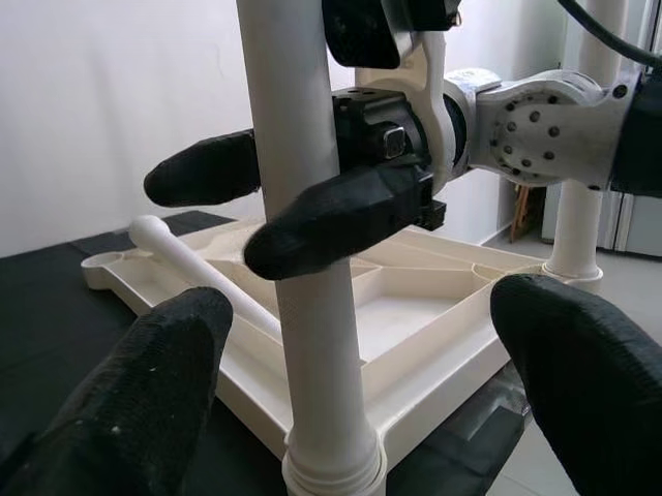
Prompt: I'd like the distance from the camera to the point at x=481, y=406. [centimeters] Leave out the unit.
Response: 30.3

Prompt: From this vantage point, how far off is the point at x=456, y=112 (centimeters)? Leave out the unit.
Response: 21.2

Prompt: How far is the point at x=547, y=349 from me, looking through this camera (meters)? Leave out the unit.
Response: 0.080

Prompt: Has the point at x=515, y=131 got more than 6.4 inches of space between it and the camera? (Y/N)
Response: Y

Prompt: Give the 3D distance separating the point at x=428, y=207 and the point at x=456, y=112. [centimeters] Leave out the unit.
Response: 6.4

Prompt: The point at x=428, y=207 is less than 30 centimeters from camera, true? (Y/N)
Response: Y

